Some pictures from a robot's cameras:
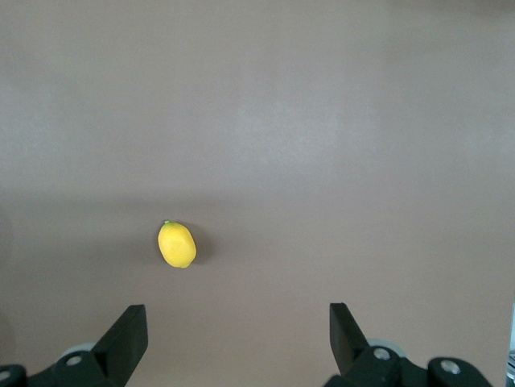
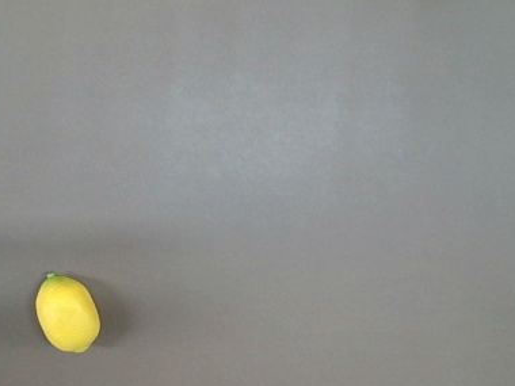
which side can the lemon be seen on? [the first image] left
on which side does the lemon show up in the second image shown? left
